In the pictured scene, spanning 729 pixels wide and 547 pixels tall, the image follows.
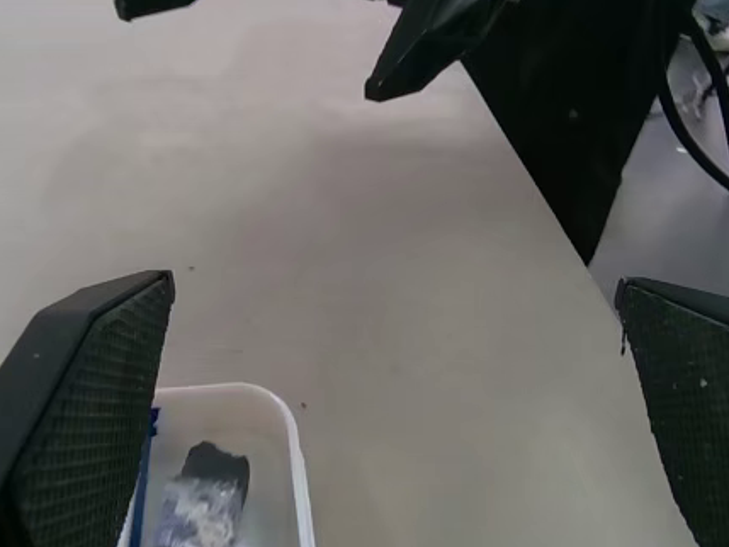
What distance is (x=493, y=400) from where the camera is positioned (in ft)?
0.596

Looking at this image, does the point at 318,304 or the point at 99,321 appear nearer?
the point at 99,321

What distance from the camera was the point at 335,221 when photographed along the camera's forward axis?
0.239 meters

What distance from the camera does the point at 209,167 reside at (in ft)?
0.857

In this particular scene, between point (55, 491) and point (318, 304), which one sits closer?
point (55, 491)

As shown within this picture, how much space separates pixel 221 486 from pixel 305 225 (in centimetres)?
11.0

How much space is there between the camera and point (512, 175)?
0.907 feet

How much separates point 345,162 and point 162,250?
0.285 ft

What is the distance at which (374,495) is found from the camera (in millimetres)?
157

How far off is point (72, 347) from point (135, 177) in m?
0.198

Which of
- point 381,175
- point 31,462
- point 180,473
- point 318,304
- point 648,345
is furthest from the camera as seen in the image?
point 381,175

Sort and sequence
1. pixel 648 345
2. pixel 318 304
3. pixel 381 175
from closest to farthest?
pixel 648 345, pixel 318 304, pixel 381 175

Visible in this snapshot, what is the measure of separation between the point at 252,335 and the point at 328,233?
0.179 feet

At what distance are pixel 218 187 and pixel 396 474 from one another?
13.6 centimetres

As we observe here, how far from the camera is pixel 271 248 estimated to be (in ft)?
0.734

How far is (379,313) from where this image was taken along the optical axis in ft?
0.670

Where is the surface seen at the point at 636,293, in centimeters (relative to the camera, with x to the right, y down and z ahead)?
(4.0, 0.3, 10.0)

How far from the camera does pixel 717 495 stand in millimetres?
77

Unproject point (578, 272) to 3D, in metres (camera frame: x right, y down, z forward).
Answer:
(0.073, 0.000, 0.230)

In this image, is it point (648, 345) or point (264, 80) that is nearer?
point (648, 345)

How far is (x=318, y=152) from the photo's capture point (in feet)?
0.905

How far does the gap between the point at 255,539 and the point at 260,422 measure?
0.089 feet

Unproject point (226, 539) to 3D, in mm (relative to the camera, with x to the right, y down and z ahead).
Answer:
(-29, 55, 139)
